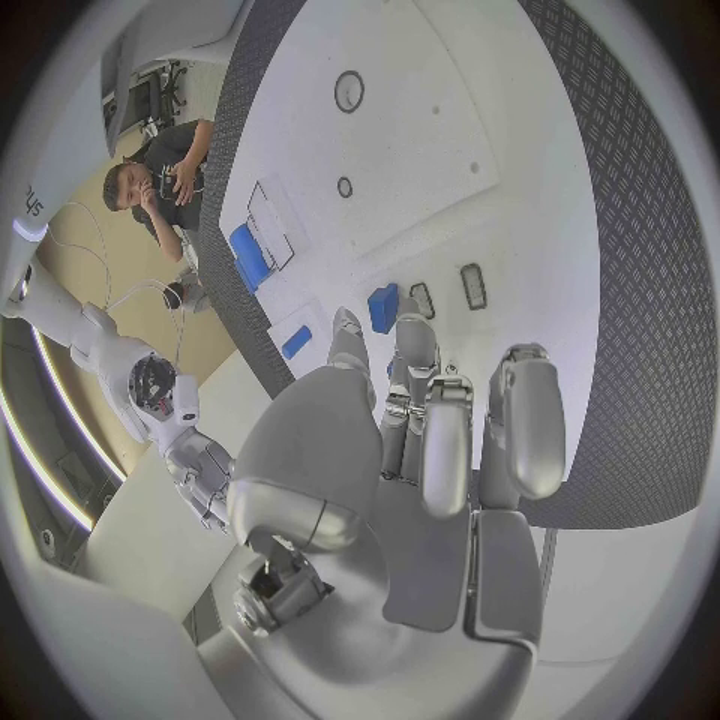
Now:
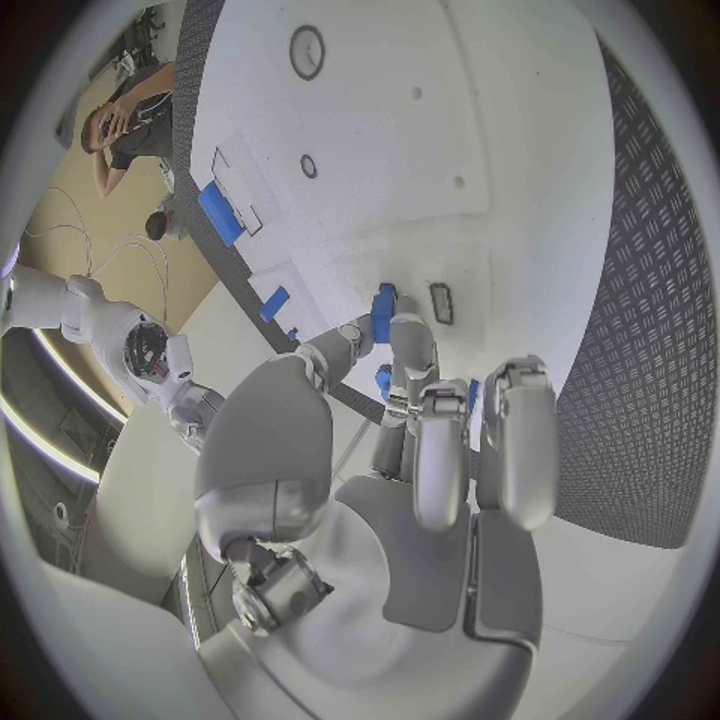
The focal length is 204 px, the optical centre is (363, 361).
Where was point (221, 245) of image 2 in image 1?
[244, 297]
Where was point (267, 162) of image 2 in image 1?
[302, 195]
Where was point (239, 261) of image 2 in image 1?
[259, 315]
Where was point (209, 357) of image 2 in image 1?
[218, 427]
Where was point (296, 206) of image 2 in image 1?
[328, 232]
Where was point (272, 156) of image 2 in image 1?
[308, 187]
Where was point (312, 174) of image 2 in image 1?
[348, 194]
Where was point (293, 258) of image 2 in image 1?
[319, 292]
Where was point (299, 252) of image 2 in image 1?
[326, 283]
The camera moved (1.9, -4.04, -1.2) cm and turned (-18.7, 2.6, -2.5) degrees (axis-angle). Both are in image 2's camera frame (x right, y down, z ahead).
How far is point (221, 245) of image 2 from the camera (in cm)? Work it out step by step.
Match in image 1: (244, 297)
Lens distortion: too large to triangulate
Estimated depth ≈ 31.5 cm
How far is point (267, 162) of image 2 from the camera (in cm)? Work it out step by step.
Match in image 1: (302, 195)
Lens distortion: too large to triangulate
Estimated depth ≈ 11.5 cm
